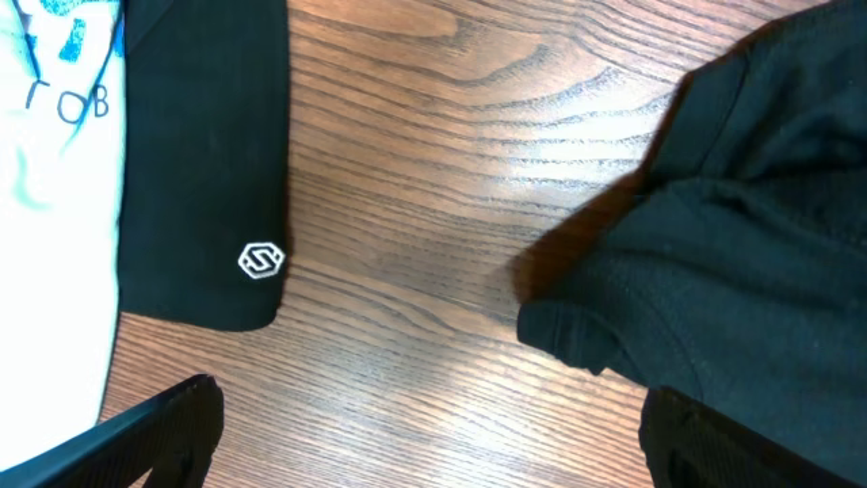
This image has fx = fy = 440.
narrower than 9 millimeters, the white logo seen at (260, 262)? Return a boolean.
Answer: false
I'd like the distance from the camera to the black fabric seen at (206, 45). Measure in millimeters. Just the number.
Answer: 189
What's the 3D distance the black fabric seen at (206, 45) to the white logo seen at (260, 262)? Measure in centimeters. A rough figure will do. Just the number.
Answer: 10
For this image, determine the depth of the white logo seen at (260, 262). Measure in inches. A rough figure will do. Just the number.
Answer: 8
